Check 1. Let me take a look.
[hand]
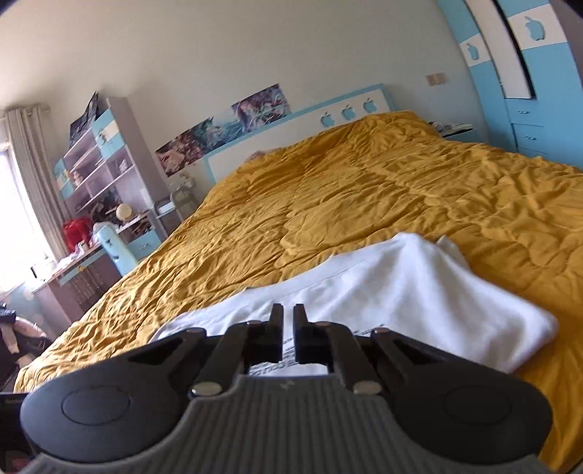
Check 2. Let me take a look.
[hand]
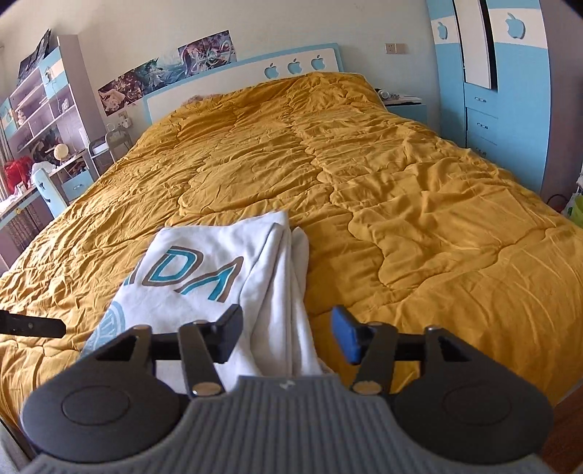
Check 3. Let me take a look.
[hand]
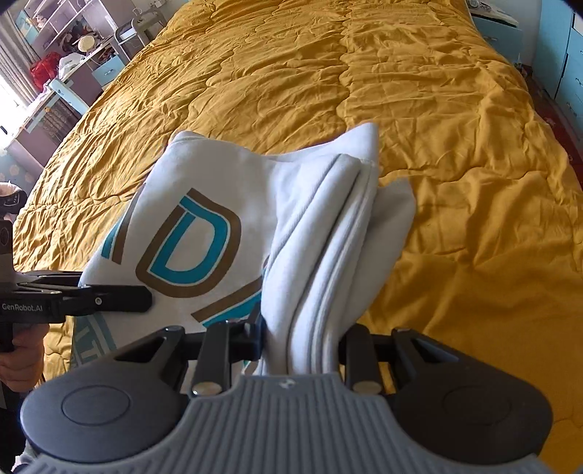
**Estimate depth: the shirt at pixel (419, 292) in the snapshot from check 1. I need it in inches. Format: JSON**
{"result_in": 9.5}

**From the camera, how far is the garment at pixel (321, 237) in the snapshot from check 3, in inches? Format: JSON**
{"result_in": 3.9}

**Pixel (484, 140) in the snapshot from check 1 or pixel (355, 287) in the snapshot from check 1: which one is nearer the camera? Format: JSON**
{"result": "pixel (355, 287) in the snapshot from check 1"}

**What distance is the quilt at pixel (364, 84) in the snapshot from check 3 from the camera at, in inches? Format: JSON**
{"result_in": 16.6}

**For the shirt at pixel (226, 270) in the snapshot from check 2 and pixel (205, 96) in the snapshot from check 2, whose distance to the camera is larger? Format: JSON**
{"result": "pixel (205, 96) in the snapshot from check 2"}

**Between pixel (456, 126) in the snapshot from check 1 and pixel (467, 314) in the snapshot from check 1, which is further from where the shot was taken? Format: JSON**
{"result": "pixel (456, 126) in the snapshot from check 1"}

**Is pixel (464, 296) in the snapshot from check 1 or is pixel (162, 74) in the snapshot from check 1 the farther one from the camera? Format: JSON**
{"result": "pixel (162, 74) in the snapshot from check 1"}

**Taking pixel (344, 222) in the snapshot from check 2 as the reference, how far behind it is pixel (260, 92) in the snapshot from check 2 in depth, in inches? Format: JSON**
{"result_in": 43.8}

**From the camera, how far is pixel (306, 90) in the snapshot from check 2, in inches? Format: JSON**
{"result_in": 58.3}

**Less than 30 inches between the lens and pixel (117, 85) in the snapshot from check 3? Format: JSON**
{"result": false}

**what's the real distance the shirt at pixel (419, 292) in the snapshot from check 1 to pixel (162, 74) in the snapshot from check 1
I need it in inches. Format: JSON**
{"result_in": 101.2}

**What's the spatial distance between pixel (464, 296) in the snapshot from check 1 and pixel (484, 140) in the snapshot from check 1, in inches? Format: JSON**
{"result_in": 89.4}

